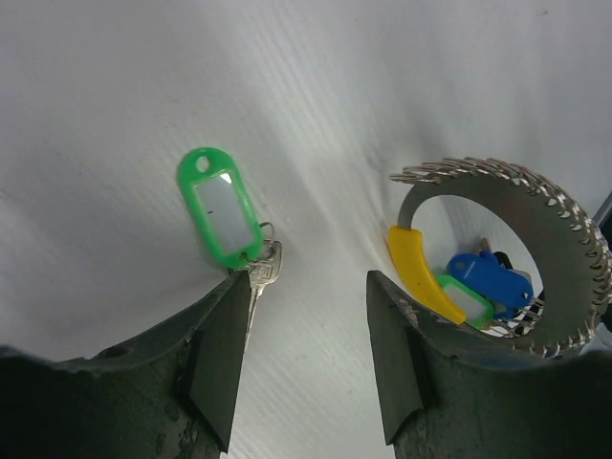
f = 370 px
Holding the gripper still, which way must the yellow tag at pixel <413, 270> be shifted, right or left as the camera sees it, to end up at the gripper? Left.
Which way in the image would the yellow tag at pixel <413, 270> need to slide to cover the green tag at pixel <211, 184>, right or left? Left.
If this photo is mirrored horizontally, which side of the green tag at pixel <211, 184> will the blue tag at pixel <490, 279> be on, right or left? Left.
